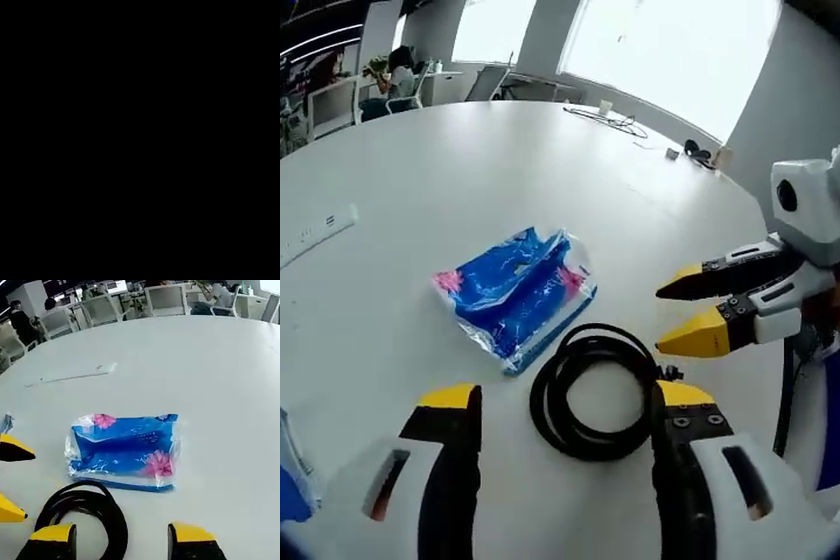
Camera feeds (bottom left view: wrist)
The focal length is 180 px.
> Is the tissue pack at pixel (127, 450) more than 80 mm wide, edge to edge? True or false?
true
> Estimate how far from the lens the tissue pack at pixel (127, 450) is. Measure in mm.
214 mm
